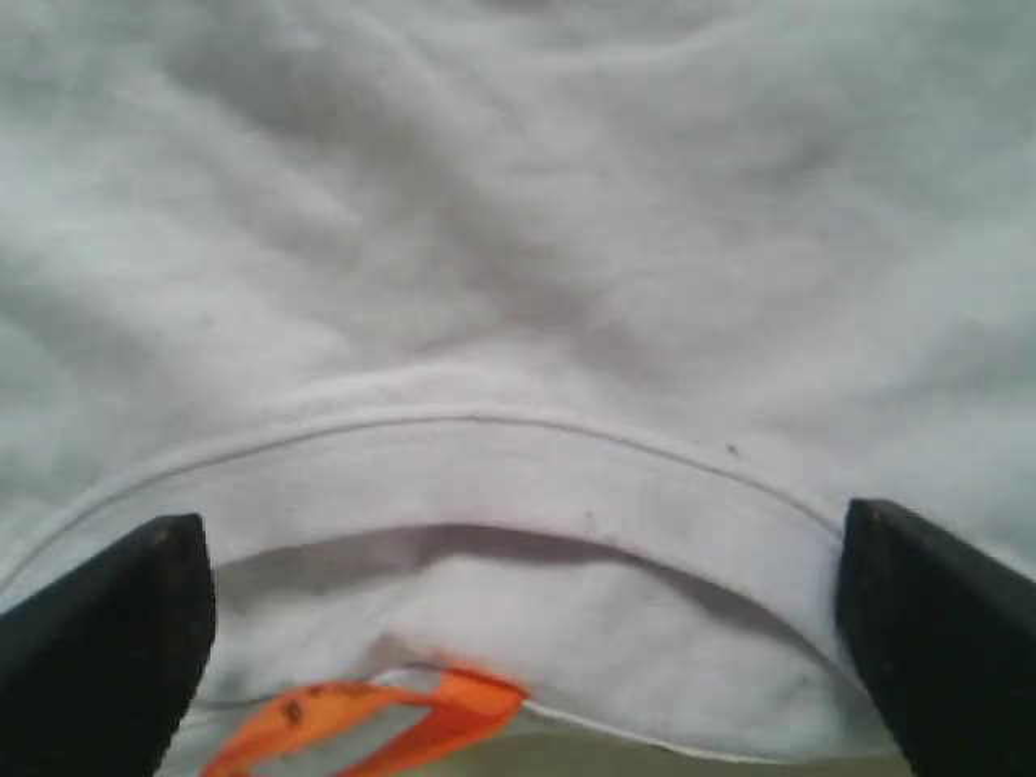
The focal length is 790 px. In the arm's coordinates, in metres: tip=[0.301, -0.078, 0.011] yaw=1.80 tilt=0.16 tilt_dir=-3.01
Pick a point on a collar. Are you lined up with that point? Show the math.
Collar: at (488, 470)
Where the gripper would land: (523, 523)
Gap right in the image ~ -0.006 m
Gap up in the image ~ 0.008 m
Image right, in the arm's axes = (cos(yaw), sin(yaw)) = (cos(1.80), sin(1.80)) = (-0.227, 0.974)
Image up, in the arm's axes = (-sin(yaw), cos(yaw)) = (-0.974, -0.227)
Move = gap right * image right + gap up * image up = -0.006 * (-0.227, 0.974) + 0.008 * (-0.974, -0.227) = (-0.006, -0.008) m
Target = tip + move = (0.301, -0.078) + (-0.006, -0.008) = (0.295, -0.086) m
Length of the move = sqrt((-0.006)**2 + (-0.008)**2) = 0.010 m
Lined up (within 0.02 m)? 0.010 < 0.02, so yes
